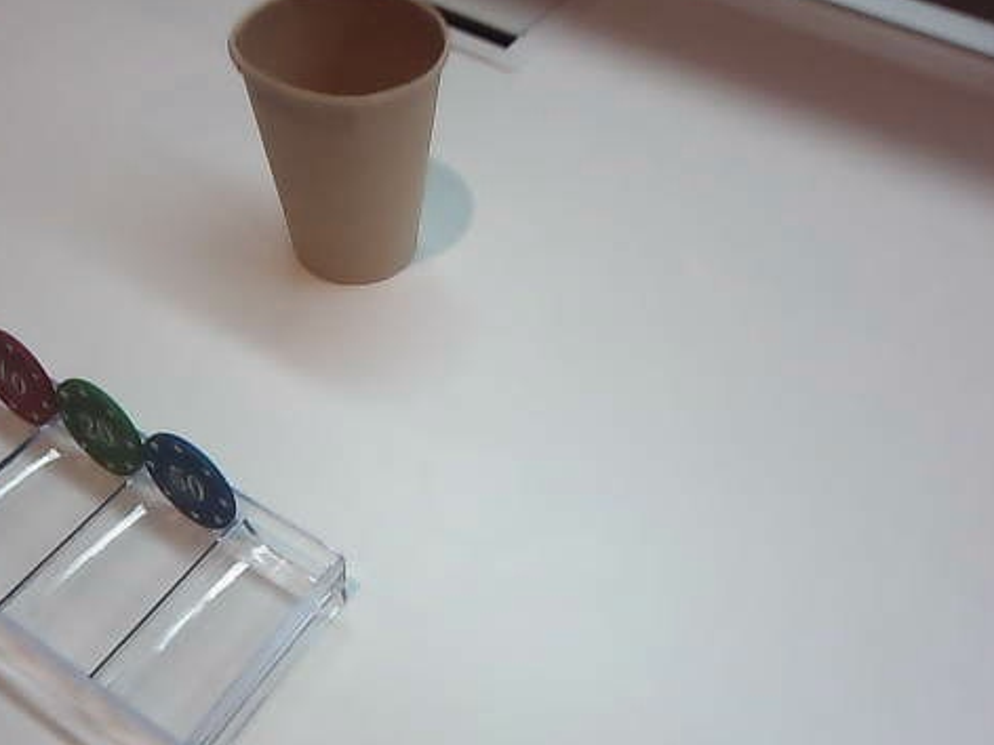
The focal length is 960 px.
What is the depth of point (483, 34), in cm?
49.9
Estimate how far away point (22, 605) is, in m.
0.309
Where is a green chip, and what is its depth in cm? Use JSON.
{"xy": [100, 426], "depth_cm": 32.0}
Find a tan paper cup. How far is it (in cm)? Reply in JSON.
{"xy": [338, 62], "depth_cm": 37.3}
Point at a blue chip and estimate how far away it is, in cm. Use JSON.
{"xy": [184, 472], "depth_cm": 30.7}
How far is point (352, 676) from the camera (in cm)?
29.7
